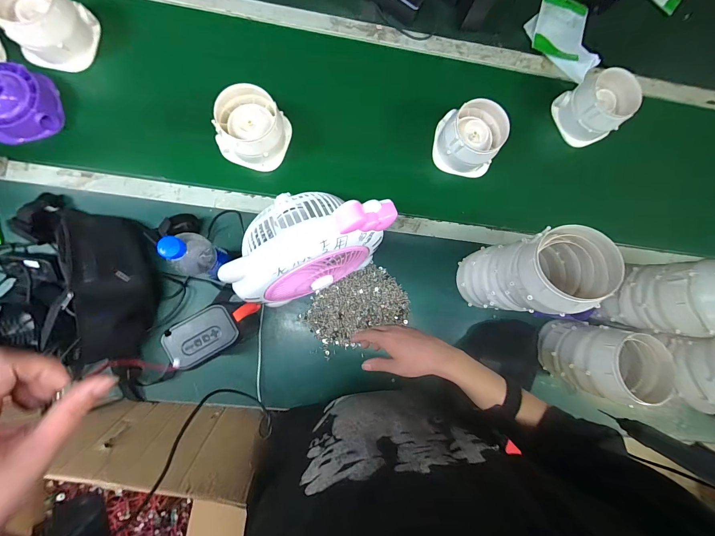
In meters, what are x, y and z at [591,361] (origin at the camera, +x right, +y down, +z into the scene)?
(0.395, 0.158, 0.524)

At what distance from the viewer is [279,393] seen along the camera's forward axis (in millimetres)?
620

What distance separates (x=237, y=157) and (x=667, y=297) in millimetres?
828

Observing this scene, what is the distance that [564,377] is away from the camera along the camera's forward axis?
1.984ft

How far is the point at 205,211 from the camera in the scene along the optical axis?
2.109 feet

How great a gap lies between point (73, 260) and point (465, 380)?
65.6 centimetres

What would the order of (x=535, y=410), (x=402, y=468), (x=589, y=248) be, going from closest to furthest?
(x=402, y=468) → (x=535, y=410) → (x=589, y=248)

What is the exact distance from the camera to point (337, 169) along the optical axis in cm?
101.8

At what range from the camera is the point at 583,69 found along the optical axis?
74.1 cm

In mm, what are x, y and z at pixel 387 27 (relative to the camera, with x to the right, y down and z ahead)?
(68, -552, 711)

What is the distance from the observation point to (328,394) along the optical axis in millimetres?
627

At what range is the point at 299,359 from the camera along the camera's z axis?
636mm

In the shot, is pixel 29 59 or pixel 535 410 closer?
pixel 535 410

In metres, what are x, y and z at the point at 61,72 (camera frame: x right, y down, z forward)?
(-0.614, -0.406, 0.645)

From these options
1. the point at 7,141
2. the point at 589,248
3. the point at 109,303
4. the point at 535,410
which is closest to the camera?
the point at 535,410

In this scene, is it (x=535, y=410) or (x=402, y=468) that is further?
(x=535, y=410)

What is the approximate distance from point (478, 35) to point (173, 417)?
3.411ft

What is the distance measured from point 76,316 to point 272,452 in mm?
383

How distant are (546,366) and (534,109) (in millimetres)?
623

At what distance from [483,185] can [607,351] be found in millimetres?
667

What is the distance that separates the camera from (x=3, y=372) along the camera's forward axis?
0.186 metres

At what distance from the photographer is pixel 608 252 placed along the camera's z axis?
43.6 centimetres
